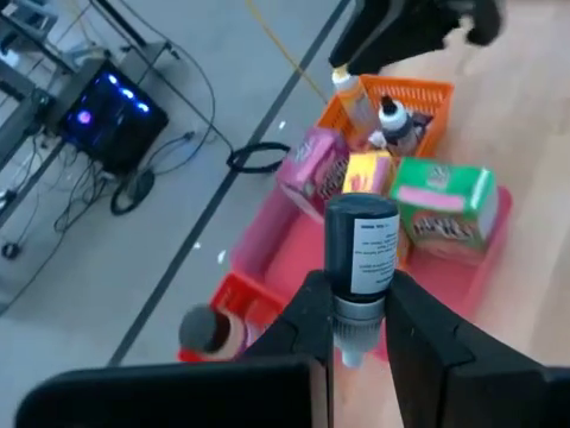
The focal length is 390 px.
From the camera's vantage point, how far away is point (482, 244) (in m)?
0.319

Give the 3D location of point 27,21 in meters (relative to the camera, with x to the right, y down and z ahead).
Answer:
(-1.849, -1.388, 2.978)

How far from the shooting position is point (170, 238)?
6.334ft

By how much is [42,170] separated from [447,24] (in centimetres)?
256.9

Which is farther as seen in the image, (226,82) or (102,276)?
(226,82)

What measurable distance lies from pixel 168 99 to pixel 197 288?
4.735ft

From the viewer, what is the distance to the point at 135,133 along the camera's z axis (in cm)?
236.2

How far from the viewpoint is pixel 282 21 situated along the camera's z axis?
236.4 centimetres

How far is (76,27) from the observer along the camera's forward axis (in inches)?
136.56

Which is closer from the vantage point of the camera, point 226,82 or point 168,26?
point 226,82

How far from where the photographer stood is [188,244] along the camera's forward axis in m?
1.843

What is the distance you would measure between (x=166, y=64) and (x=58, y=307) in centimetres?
173.2

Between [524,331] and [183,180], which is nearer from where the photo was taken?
[524,331]

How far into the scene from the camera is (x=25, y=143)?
2374 mm

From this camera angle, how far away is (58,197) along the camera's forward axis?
8.696 feet

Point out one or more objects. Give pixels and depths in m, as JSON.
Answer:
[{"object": "green carton", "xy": [445, 208], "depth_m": 0.290}, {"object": "small dark bottle", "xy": [359, 257], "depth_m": 0.089}, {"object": "pink packet", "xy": [311, 167], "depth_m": 0.371}]

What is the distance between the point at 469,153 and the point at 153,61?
2640 millimetres

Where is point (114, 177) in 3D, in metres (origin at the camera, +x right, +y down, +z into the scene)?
(-1.004, -0.214, 2.392)
